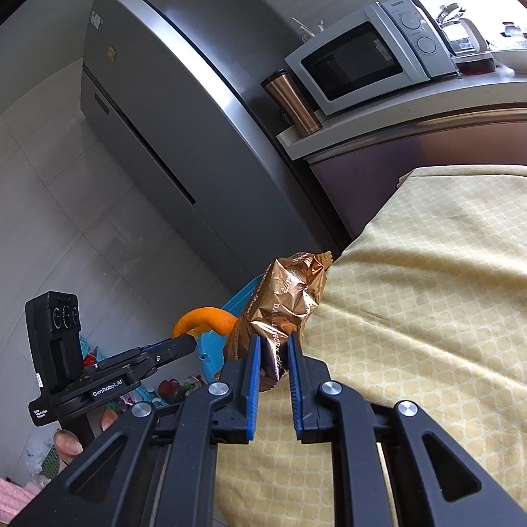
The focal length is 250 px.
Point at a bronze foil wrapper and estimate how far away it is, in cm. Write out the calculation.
Pixel: (286, 295)
Edges: (249, 298), (302, 324)
Size in the image = sqrt((302 - 249)^2 + (324 - 298)^2) = 59 px
Actual size ≈ 3.5 cm
Depth = focal length * actual size / size in the image = 250 * 3.5 / 59 = 14.8 cm
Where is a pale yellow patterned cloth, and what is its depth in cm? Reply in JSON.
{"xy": [460, 304], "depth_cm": 14.0}
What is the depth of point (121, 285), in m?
1.225
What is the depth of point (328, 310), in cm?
22.1
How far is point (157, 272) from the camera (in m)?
1.352
